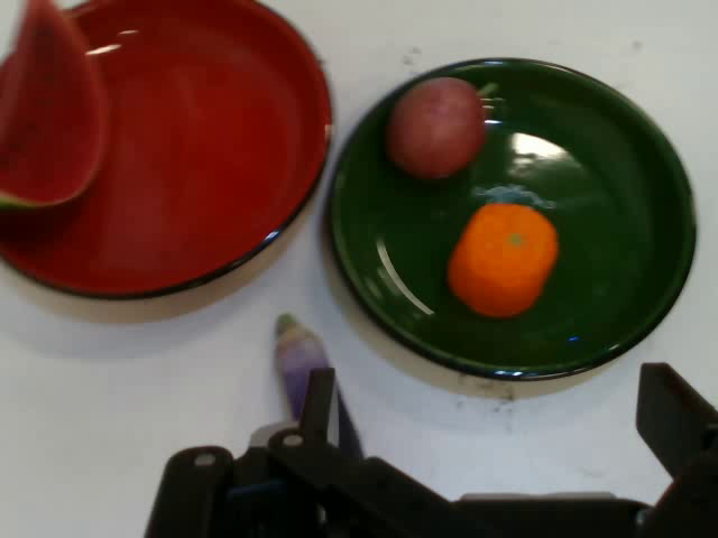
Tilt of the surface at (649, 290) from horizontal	51 deg
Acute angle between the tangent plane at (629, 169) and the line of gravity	56 deg
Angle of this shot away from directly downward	23 deg
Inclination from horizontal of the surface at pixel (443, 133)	37 deg
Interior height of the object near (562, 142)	0.030 m
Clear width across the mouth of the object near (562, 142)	0.212 m
